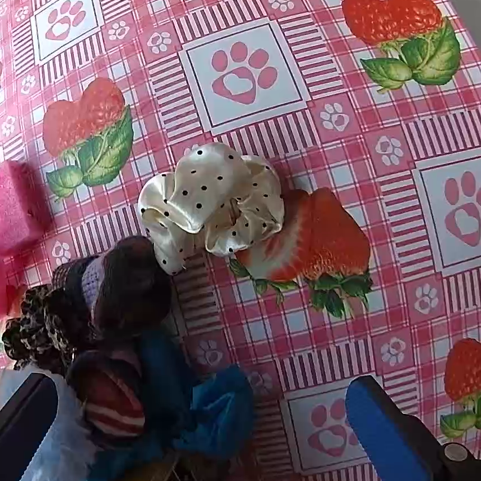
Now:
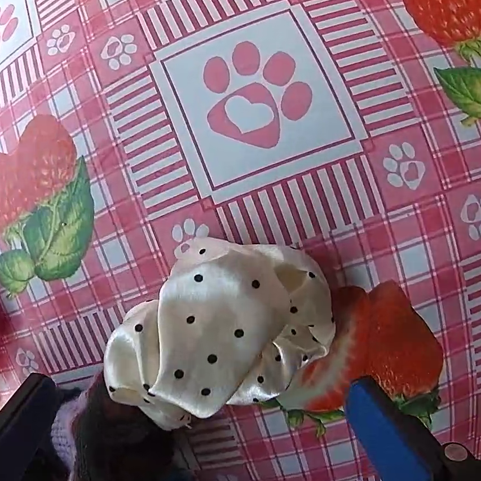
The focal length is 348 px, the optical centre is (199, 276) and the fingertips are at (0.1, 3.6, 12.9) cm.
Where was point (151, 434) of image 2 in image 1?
[156, 283]
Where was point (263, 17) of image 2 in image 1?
[252, 28]
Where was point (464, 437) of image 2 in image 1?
[399, 322]
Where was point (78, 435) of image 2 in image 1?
[108, 264]
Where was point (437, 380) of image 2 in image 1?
[367, 265]
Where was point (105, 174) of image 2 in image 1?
[143, 116]
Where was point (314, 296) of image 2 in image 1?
[270, 181]
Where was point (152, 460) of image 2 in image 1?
[153, 307]
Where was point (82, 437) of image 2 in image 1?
[110, 264]
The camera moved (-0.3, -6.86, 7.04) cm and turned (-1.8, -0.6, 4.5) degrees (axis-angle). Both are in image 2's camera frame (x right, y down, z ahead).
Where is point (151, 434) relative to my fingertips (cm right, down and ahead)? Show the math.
Match in image 1: (156, 283)
Lens distortion: too large to triangulate
Depth ~ 13.9 cm
Right of the camera ~ -2.1 cm
Down from the camera ~ 6.8 cm
Offset = (right, down, depth) - fingertips = (-2.1, 6.8, 13.9) - (0.1, 3.6, 12.9) = (-2.2, 3.2, 1.0) cm
Between the fingers? no
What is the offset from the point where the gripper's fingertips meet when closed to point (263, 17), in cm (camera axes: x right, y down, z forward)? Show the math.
Match in image 1: (252, 28)
Lens distortion: too large to triangulate
Depth ~ 11.6 cm
Right of the camera ~ 2.7 cm
Down from the camera ~ -11.0 cm
Offset = (right, down, depth) - fingertips = (2.7, -11.0, 11.6) - (0.1, 3.6, 12.9) = (2.6, -14.6, -1.3) cm
Between the fingers? no
